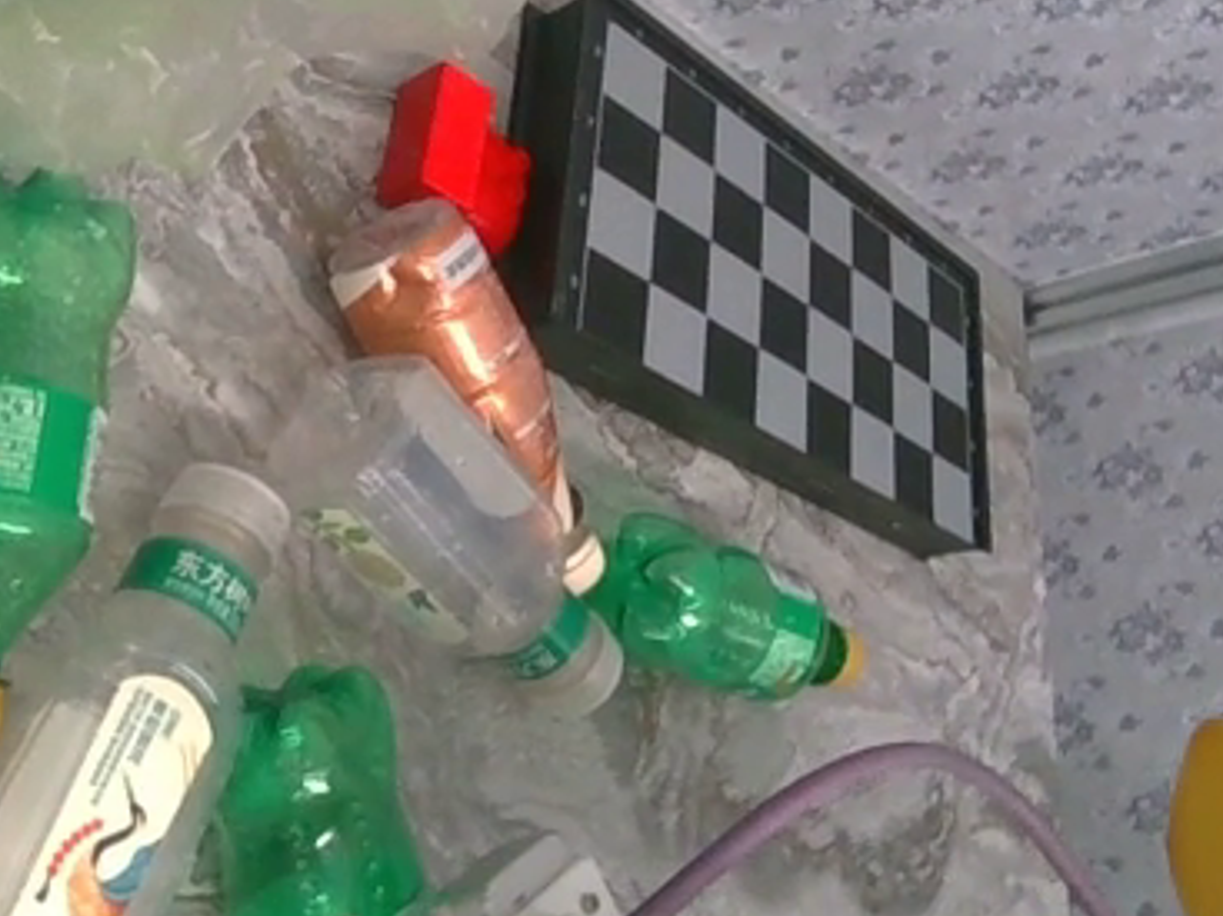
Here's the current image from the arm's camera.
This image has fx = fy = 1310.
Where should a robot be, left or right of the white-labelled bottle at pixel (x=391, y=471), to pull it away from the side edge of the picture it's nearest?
right
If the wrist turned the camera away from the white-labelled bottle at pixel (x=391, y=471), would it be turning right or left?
right
